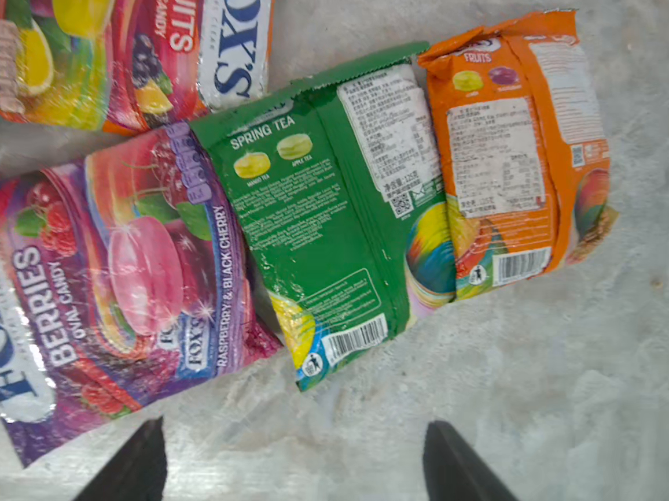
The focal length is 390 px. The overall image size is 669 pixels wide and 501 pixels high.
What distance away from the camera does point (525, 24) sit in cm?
25.2

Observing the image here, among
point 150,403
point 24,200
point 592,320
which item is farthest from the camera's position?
point 592,320

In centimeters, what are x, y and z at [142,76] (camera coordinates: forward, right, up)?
(18.2, -9.7, 8.2)

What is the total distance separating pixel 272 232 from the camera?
19.7 cm

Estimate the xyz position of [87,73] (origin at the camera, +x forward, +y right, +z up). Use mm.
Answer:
(175, -122, 82)

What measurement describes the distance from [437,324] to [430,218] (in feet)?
0.238

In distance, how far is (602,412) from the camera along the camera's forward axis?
0.299m

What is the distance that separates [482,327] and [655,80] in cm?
21.7

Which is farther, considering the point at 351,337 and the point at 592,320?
the point at 592,320

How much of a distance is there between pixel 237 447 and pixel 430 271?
5.74 inches

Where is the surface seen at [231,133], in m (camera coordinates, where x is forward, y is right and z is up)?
(0.187, -0.053, 0.055)

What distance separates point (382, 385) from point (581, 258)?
0.147 m

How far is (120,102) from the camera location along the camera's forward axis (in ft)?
0.600

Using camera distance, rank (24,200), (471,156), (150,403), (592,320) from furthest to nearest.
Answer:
(592,320) → (471,156) → (150,403) → (24,200)

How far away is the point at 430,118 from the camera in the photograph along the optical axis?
0.232 meters

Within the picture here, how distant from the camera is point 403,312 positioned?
0.222 metres

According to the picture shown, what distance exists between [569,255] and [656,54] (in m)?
0.176

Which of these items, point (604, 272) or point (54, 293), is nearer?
point (54, 293)

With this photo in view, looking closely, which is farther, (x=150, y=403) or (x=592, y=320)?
(x=592, y=320)

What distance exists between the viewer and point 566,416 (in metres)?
0.291

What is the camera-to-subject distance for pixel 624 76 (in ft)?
0.971

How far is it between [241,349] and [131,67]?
146 mm

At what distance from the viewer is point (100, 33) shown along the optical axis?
0.172 metres
